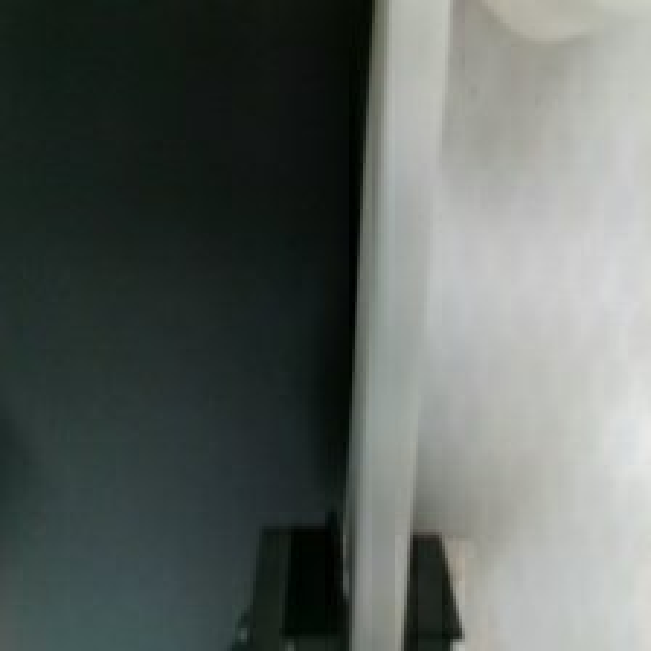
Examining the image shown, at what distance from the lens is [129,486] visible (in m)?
0.107

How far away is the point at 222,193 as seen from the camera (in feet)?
0.317

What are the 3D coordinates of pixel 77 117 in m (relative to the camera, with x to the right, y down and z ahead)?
(-0.052, -0.024, 0.095)

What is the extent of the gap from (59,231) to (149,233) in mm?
19

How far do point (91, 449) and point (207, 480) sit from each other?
0.027 metres

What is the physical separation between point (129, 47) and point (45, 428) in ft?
0.174

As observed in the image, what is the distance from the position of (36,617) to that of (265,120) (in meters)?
0.090

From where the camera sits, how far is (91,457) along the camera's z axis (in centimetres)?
10.7

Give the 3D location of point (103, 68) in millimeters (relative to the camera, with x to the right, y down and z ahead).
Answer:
(-46, -29, 94)

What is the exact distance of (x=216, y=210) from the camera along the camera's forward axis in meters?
0.097

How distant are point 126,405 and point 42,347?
2.0cm

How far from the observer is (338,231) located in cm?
9.8

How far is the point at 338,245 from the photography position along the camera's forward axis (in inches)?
3.88

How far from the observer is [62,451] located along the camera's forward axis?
4.20 inches

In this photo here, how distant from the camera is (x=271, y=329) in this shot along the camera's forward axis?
3.97 inches

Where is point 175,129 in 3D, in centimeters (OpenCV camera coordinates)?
(-3.2, -2.2, 9.5)

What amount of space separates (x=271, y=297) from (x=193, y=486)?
1.25 inches

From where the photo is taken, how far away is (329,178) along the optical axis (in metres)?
0.096
